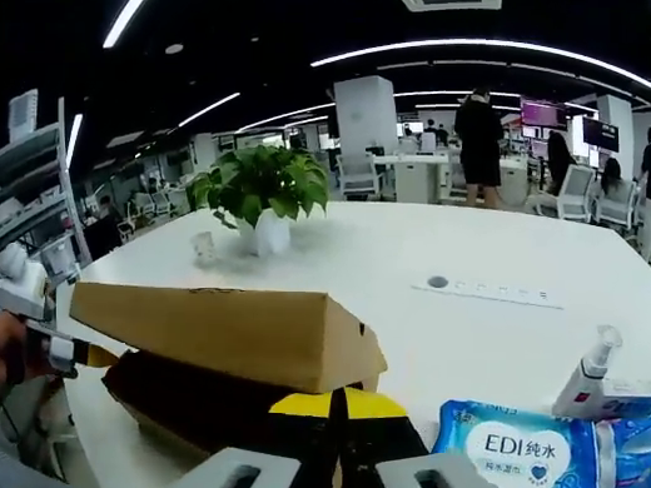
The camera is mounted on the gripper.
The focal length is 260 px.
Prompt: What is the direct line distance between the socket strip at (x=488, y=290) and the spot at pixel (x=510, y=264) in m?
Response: ~0.134 m

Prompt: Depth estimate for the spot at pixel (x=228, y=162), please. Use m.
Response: ~0.563 m

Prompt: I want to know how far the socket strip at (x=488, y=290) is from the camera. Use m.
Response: ~0.406 m

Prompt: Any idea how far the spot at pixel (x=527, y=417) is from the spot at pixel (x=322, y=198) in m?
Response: ~0.614 m

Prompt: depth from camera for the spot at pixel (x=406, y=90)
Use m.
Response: ~5.100 m

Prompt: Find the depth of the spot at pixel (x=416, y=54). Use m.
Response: ~3.760 m

